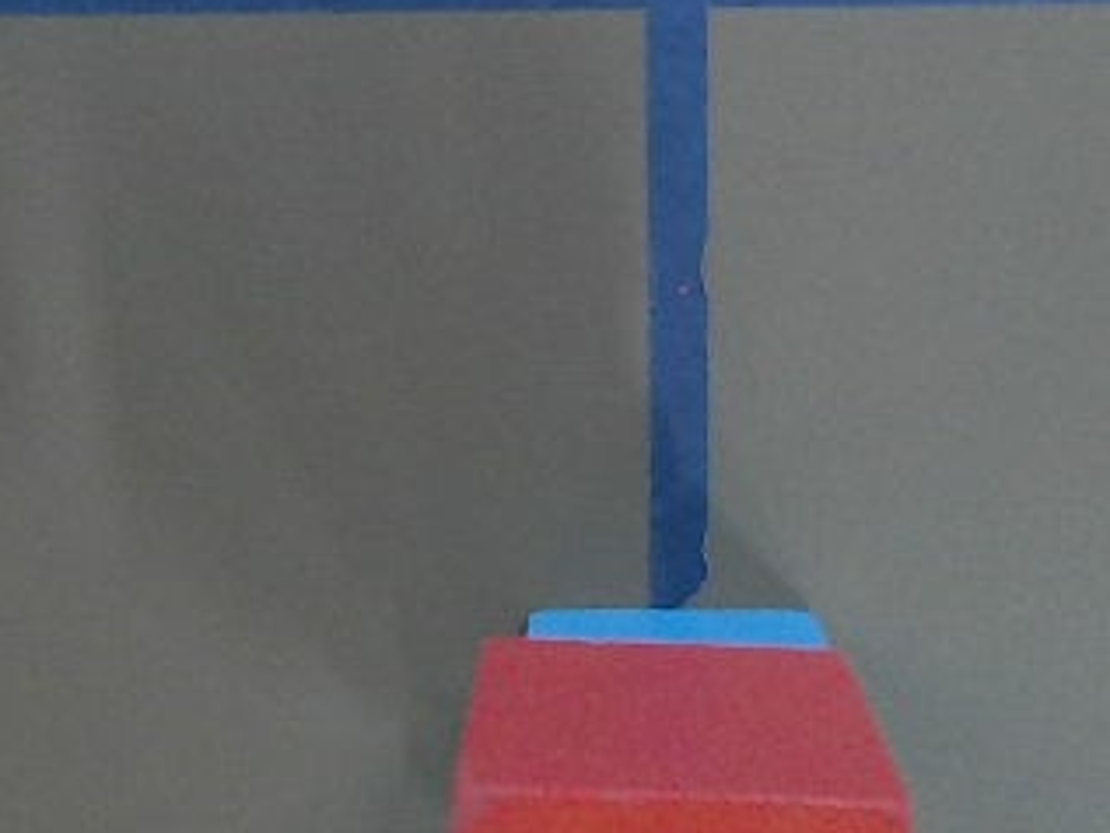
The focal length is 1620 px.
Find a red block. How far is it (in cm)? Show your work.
Pixel: (614, 757)
Opposite edges: (458, 770), (876, 728)
Size in pixels = √((876 − 458)² + (770 − 728)²) = 420 px
True size ≈ 5.2 cm
Depth = focal length × true size ÷ size in pixels = 1620 × 5.2 ÷ 420 = 20.1 cm
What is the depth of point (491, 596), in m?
0.275
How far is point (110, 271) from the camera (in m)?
0.266
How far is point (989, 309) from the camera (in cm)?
27.1
